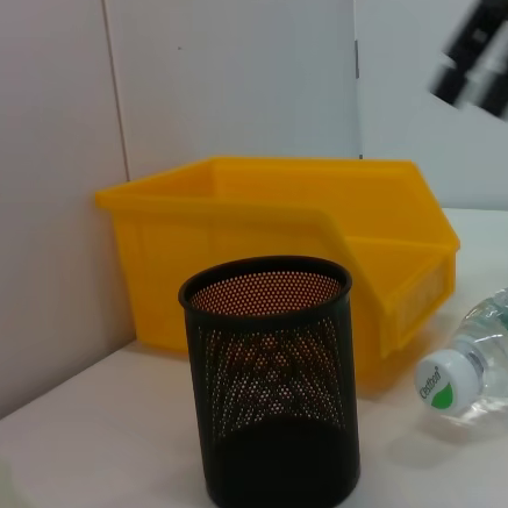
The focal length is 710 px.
**Question:** Do you know how wide the bottle cap at (449,386) is (metres)? Reply in plain English.
**Answer:** In reality, the bottle cap at (449,386) is 0.033 m wide.

**Question:** Tell me the distance from the viewpoint to the bottle cap at (449,386). [metres] Reply in plain English.
**Answer:** From the viewpoint of this photo, the bottle cap at (449,386) is 0.370 m away.

